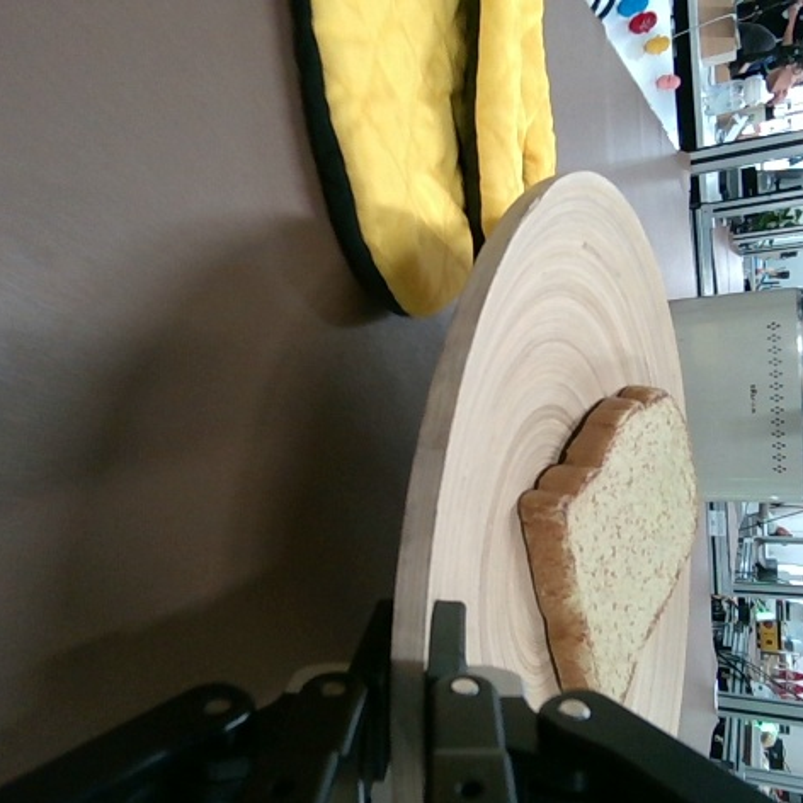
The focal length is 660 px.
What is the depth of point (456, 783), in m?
0.086
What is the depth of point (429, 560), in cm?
13.4
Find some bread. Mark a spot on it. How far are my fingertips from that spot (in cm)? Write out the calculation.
Where the fingertips would meet: pixel (416, 664), depth ~ 16.4 cm
Bread: pixel (609, 518), depth ~ 27.2 cm
Forward = object depth - fingertip depth = 27.2 - 16.4 = 10.8 cm
Right of the fingertips ~ 7.3 cm
Down from the fingertips ~ -2.0 cm
Total distance = sqrt(forward**2 + right**2 + down**2) = sqrt(10.8**2 + 7.3**2 + (-2.0)**2) = 13.2 cm
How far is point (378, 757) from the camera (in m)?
0.127
